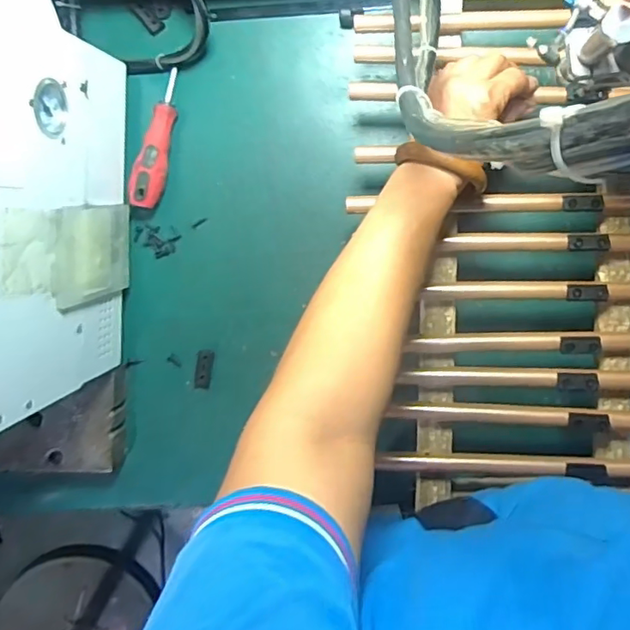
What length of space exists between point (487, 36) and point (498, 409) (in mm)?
354

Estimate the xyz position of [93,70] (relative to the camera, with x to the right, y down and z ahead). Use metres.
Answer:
(-0.195, -0.222, 0.498)

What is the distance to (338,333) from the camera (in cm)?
36.1

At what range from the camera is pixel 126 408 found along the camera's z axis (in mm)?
632

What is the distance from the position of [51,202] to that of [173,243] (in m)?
0.143

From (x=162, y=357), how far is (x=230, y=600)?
0.383 m

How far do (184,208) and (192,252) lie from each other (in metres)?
0.046

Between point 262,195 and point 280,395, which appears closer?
point 280,395

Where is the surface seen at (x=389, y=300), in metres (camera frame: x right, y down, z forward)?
(0.052, -0.012, 0.375)

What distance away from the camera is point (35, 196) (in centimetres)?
44.3

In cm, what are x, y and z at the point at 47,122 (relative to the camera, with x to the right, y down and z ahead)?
(-20.6, -15.5, 44.9)

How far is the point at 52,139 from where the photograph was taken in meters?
0.456

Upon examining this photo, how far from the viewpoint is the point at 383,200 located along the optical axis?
0.432 metres

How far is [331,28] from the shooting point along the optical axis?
0.518 metres

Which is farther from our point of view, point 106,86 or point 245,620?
point 106,86

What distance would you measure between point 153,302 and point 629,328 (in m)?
0.468

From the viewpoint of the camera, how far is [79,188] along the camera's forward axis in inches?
19.54

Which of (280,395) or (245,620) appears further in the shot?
(280,395)

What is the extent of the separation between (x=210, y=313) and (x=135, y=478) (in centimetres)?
19.1

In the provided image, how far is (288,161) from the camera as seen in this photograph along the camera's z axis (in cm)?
55.9

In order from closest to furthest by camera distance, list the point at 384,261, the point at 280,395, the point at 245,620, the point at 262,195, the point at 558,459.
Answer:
the point at 245,620 < the point at 280,395 < the point at 384,261 < the point at 558,459 < the point at 262,195

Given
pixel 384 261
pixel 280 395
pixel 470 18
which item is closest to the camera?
pixel 280 395

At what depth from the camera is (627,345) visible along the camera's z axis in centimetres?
48.1
